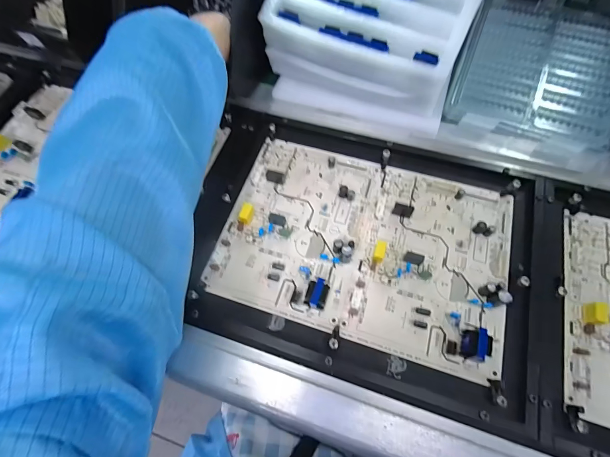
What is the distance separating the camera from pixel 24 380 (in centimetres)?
12.8

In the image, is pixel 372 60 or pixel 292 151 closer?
pixel 372 60

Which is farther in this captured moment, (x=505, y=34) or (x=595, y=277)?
(x=505, y=34)

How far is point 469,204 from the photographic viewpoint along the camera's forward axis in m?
0.352

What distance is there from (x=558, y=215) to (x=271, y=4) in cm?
37.8

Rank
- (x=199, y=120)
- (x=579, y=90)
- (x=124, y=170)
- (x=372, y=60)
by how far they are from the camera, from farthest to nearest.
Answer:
(x=579, y=90)
(x=372, y=60)
(x=199, y=120)
(x=124, y=170)

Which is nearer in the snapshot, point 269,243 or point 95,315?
point 95,315

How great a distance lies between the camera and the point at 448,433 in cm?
25.1

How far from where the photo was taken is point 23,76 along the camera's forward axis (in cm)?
43.3

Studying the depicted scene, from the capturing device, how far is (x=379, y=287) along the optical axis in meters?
0.314

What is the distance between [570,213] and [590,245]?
0.038 metres

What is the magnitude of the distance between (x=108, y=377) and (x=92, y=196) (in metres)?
0.110

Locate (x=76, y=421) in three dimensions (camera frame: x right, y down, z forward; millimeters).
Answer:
(-109, 92, 148)

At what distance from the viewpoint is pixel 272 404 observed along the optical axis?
0.859 feet

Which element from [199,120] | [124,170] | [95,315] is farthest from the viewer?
[199,120]

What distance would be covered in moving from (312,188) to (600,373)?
31.1cm

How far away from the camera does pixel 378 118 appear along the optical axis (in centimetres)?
38.8

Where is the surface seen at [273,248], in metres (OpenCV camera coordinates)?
(-0.034, 0.021, 0.335)

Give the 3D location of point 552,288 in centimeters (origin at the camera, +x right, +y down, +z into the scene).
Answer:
(23.1, 5.6, 30.1)

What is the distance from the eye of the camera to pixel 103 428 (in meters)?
0.163

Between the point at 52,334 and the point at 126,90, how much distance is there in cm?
17.5

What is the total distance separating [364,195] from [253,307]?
0.172 metres

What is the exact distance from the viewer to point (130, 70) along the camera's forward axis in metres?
0.231
